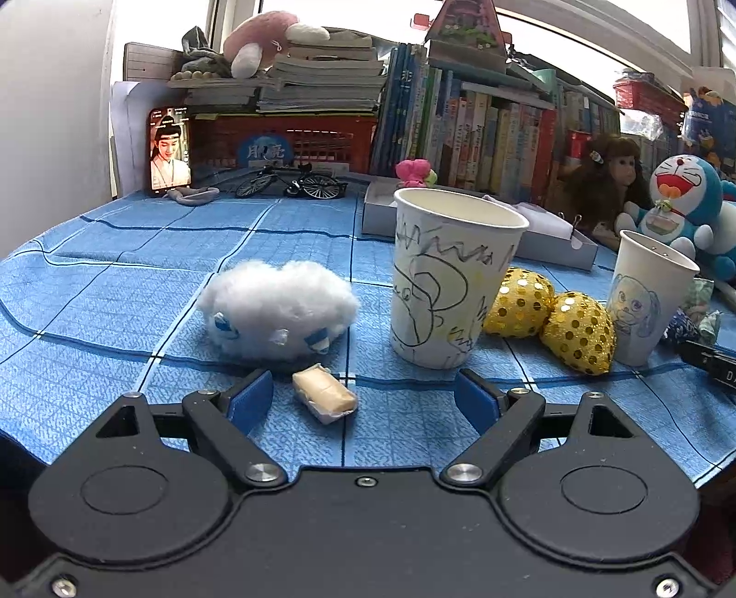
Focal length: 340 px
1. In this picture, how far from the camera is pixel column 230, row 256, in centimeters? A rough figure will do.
Roughly 29 centimeters.
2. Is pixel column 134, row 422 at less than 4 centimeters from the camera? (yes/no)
No.
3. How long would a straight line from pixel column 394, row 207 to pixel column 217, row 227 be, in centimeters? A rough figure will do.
Close to 20 centimeters.
